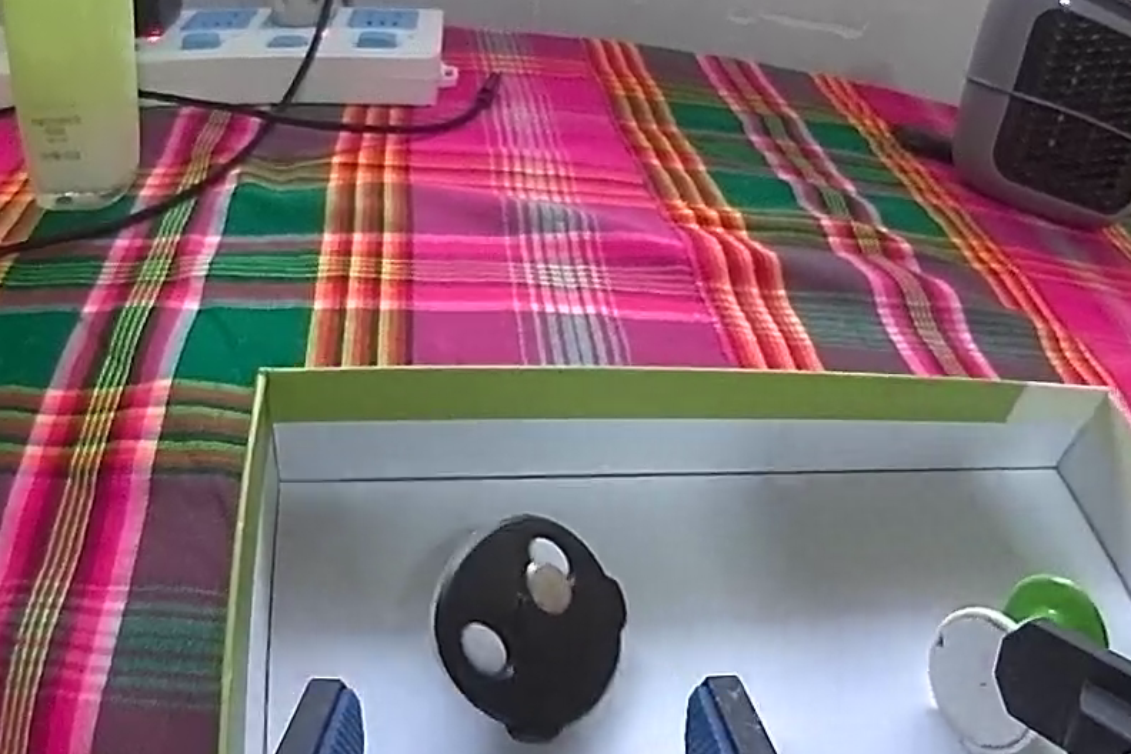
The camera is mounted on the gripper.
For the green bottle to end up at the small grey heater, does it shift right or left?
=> right
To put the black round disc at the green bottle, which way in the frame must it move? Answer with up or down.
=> up
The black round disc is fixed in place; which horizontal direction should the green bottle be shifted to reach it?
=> right
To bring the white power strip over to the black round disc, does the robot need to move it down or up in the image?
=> down
